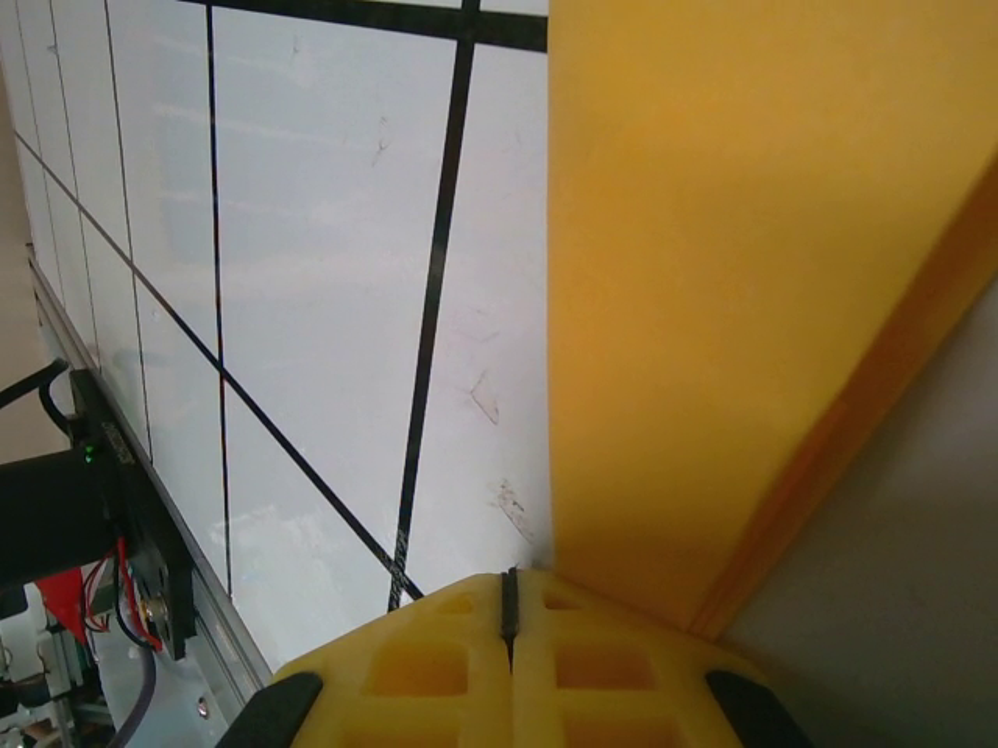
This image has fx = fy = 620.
1. Give the straight-line distance between the orange-yellow paper near [749, 281] and the tool tip.
Measured at the fingertips, my distance to the orange-yellow paper near [749, 281] is 0.060 meters.
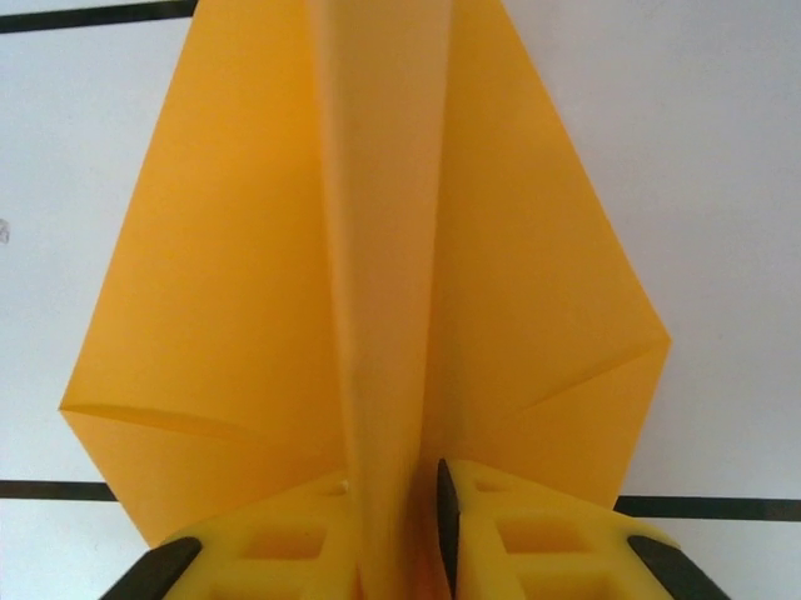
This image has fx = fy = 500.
2. Give the straight-line distance between the paper plane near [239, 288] and the tool tip.
Measured at the fingertips, my distance to the paper plane is 0.050 meters.
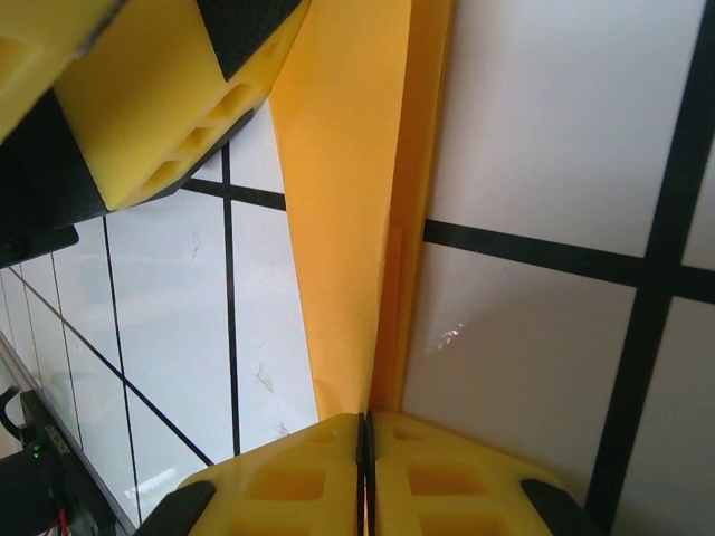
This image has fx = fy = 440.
3. Give the straight-line distance between the folded layers near [348, 201] and the tool tip.
Measured at the fingertips, my distance to the folded layers near [348, 201] is 0.049 meters.
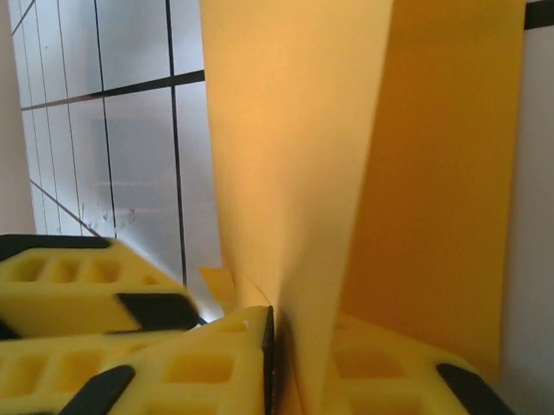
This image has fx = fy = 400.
4. Give the straight-line distance between the paper near [295, 116] and the tool tip.
Measured at the fingertips, my distance to the paper near [295, 116] is 0.049 meters.
